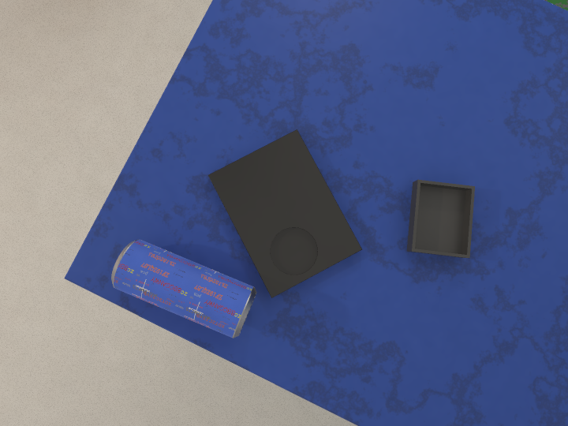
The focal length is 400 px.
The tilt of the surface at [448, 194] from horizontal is 0°.
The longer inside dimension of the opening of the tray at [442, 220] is 70 mm.
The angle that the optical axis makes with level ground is 85°.
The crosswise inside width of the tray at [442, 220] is 54 mm.
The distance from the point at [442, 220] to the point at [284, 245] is 173 mm.
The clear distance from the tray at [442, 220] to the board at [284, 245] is 50 mm.
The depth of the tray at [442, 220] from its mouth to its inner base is 14 mm.
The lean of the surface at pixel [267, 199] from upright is 90°.
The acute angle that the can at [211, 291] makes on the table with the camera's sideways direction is 22°.
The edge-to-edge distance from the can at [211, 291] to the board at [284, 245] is 12 mm.
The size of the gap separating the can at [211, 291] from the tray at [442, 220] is 165 mm.
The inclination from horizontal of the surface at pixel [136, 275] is 6°.
